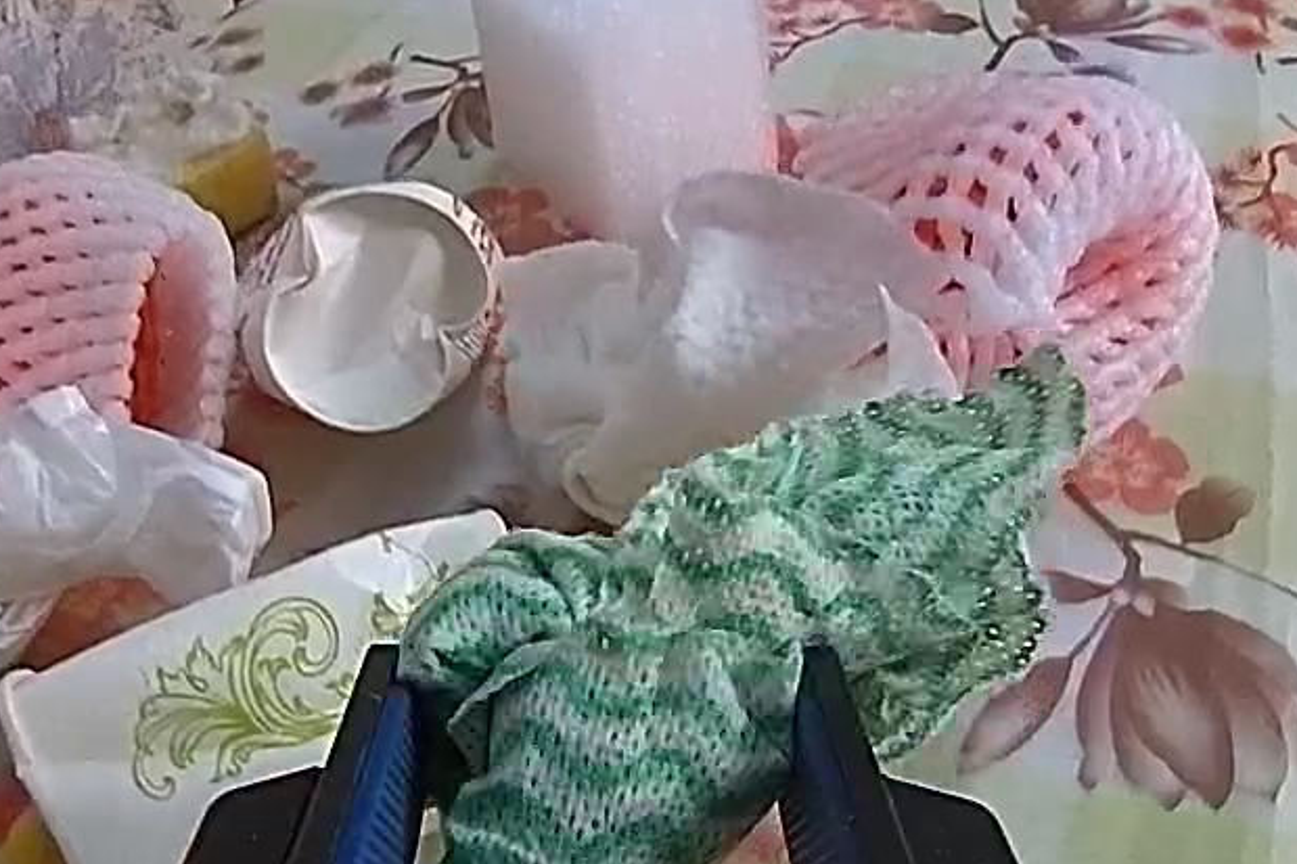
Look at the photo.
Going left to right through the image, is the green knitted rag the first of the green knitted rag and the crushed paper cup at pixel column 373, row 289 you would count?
no

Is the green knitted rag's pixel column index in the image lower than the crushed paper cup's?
no

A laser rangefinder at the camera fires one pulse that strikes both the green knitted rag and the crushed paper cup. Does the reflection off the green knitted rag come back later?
no

